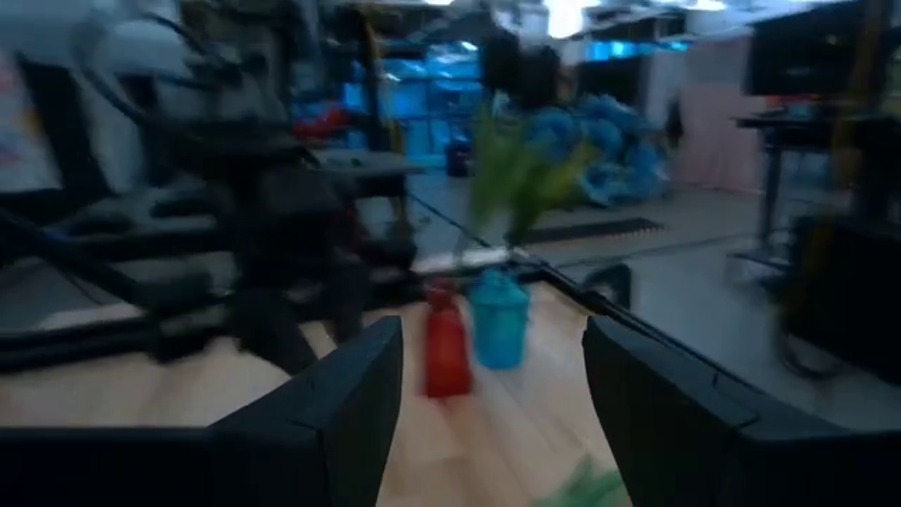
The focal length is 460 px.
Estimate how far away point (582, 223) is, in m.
4.07
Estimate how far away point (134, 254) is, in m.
0.85
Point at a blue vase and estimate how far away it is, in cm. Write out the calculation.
Pixel: (499, 297)
Edge pixels: (498, 271), (498, 368)
Apparent span = 368 - 271 = 97 px
Real span ~ 10.3 cm
Depth = focal length * real span / apparent span = 460 * 10.3 / 97 = 48.8 cm
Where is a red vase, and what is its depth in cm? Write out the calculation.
Pixel: (448, 375)
Edge pixels: (441, 279), (449, 394)
Apparent span = sqrt((449 - 441)**2 + (394 - 279)**2) = 115 px
Real span ~ 11.2 cm
Depth = focal length * real span / apparent span = 460 * 11.2 / 115 = 44.8 cm
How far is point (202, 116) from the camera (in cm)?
29.9
